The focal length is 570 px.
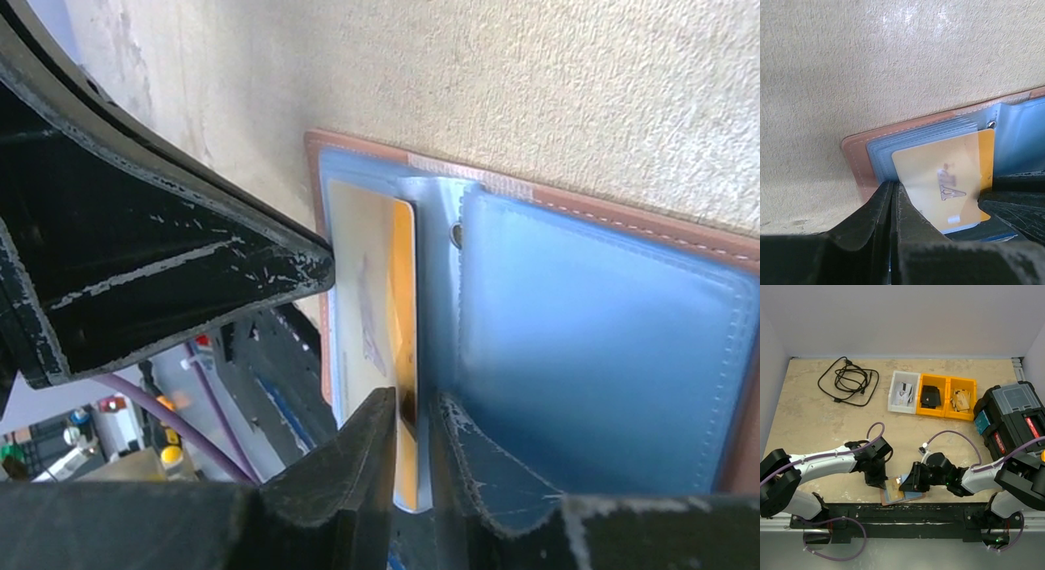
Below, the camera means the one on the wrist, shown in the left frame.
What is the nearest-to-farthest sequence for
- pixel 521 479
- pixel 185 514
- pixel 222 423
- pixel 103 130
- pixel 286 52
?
pixel 185 514 < pixel 521 479 < pixel 103 130 < pixel 286 52 < pixel 222 423

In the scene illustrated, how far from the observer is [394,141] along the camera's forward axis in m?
0.150

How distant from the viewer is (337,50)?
0.161m

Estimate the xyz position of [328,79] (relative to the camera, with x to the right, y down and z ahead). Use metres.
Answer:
(-0.015, -0.060, 0.170)

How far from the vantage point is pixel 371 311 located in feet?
0.533

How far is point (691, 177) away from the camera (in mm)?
84

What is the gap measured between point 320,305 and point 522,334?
4.27 inches

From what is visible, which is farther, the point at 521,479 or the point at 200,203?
the point at 200,203

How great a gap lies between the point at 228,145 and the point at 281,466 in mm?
184

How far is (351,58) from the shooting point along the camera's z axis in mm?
156

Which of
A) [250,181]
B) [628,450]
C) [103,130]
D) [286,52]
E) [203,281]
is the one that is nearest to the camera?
[628,450]

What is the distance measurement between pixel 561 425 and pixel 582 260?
0.119 ft

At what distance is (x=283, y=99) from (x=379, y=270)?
83 mm

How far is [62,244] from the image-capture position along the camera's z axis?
14.4cm

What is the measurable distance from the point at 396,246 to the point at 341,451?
0.061 metres

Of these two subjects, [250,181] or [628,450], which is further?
[250,181]

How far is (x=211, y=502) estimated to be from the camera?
0.033 meters

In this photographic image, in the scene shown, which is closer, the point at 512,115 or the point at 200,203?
the point at 512,115

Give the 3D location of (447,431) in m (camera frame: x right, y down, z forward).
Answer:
(0.013, 0.027, 0.105)

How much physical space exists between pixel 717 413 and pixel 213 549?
0.276ft

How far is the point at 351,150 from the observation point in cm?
16.8

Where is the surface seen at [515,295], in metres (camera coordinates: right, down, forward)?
(0.028, 0.002, 0.118)

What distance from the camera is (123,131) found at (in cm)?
15.3
